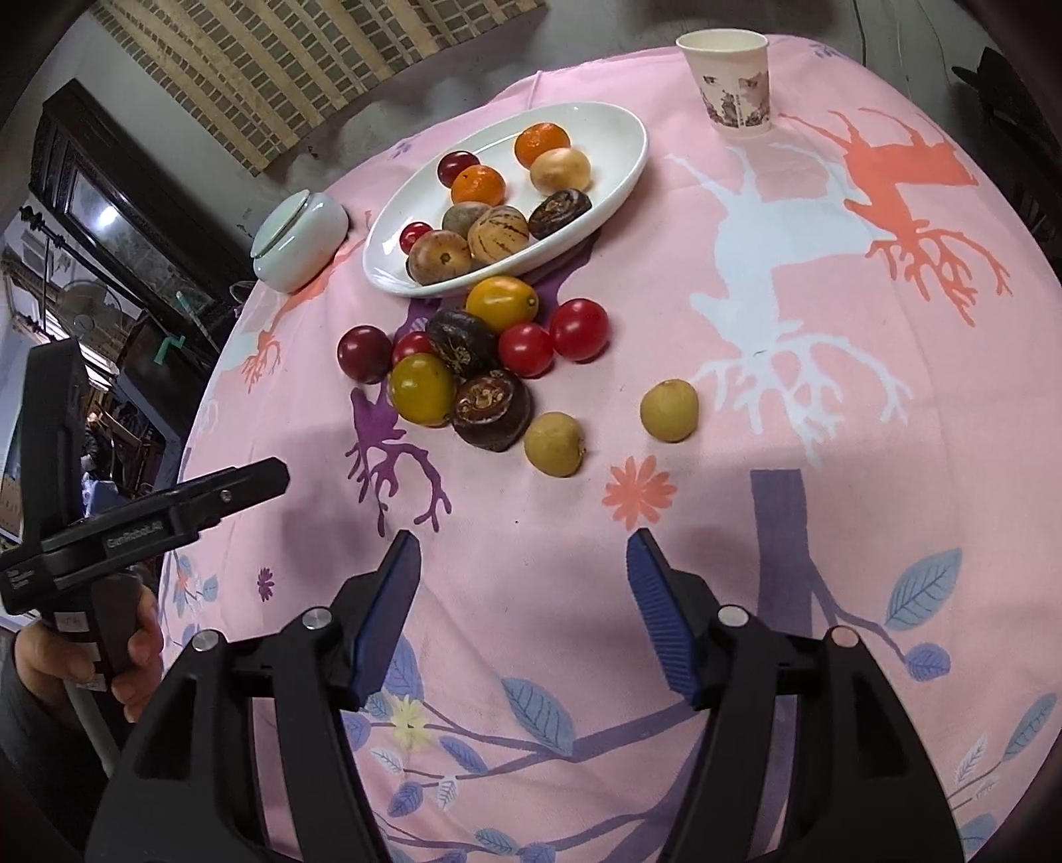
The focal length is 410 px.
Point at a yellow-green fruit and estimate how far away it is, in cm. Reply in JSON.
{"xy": [422, 389], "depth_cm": 21.4}
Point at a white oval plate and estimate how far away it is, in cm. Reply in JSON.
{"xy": [624, 127], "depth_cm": 25.1}
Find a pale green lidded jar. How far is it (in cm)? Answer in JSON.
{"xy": [301, 233], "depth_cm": 37.6}
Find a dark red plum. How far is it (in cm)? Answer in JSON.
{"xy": [364, 354], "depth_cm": 26.2}
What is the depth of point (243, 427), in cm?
35.5
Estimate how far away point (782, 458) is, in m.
0.15
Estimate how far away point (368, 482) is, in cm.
24.7
